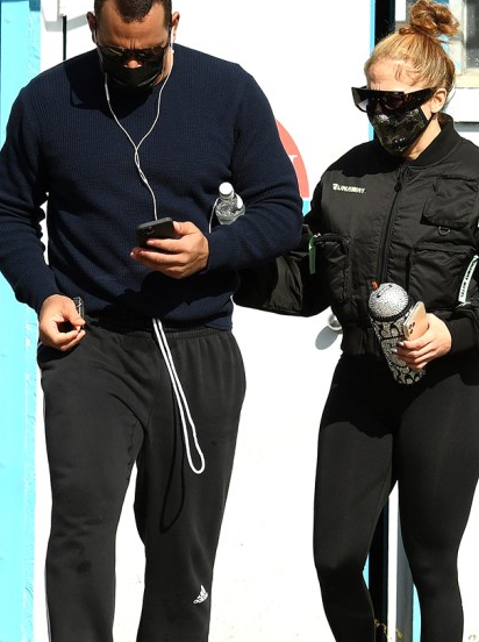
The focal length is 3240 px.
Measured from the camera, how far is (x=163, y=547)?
329 inches

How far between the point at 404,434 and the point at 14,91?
13.6ft

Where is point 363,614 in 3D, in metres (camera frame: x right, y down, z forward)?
(0.33, 0.78, 8.56)

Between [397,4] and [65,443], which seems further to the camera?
[397,4]

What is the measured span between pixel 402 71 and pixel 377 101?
0.10m

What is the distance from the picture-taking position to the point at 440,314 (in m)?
8.25

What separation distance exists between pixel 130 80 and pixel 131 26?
230 mm

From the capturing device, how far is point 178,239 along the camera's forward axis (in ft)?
25.4

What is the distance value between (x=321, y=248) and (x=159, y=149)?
23.8 inches

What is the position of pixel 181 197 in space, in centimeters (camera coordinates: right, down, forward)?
(-15, -31, 819)

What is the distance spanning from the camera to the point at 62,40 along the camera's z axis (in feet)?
40.2

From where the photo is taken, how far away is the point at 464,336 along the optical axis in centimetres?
810

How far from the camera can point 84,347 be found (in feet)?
26.6

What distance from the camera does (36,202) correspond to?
8407 millimetres

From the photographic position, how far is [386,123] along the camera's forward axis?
829cm

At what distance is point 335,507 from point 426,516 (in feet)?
0.79

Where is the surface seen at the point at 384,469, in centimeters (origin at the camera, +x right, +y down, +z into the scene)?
(37, 38, 838)

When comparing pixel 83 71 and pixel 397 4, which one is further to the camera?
pixel 397 4

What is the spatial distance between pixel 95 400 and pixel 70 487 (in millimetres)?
239

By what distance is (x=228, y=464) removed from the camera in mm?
8433

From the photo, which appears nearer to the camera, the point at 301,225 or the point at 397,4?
the point at 301,225
